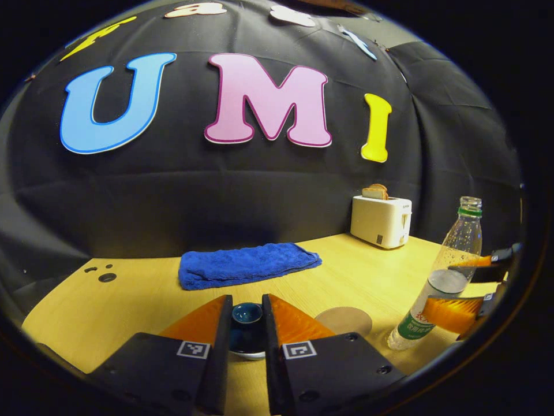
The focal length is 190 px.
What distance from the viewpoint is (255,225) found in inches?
19.02

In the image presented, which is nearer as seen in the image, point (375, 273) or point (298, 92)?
point (375, 273)

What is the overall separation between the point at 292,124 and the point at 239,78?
0.612ft

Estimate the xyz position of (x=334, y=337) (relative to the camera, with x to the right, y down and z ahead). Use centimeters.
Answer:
(3.4, 7.4, 7.0)

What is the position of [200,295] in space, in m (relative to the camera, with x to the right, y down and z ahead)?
(-0.140, 0.194, 0.297)

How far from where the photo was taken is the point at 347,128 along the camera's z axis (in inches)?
19.16

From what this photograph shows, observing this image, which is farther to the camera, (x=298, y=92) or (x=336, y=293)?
(x=298, y=92)

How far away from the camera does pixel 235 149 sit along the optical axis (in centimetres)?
39.1

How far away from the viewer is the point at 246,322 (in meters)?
0.107

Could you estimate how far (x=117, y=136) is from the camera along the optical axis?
250 mm

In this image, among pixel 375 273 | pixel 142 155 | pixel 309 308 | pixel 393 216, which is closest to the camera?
pixel 309 308

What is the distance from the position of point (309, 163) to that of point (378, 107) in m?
0.408

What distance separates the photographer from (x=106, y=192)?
0.290 metres

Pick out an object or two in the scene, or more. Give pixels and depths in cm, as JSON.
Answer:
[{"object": "toaster", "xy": [381, 221], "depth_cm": 48.3}, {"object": "coaster", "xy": [344, 319], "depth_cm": 22.8}, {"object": "teacup lid", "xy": [246, 329], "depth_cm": 10.1}, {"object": "blue towel", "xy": [249, 264], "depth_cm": 40.8}]

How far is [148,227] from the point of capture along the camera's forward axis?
0.370 meters

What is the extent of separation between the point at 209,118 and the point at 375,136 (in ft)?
1.735

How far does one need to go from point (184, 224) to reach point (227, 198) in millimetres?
128

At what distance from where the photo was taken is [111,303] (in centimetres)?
19.6
